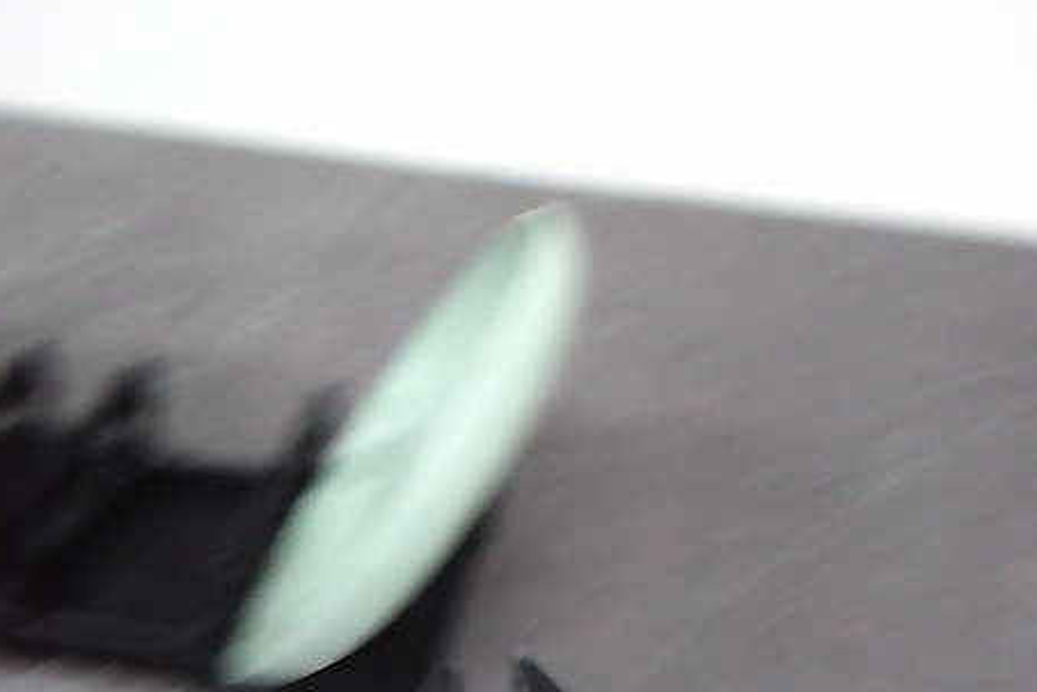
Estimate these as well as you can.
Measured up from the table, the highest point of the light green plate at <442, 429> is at 18 cm.
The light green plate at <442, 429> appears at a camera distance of 30 cm.
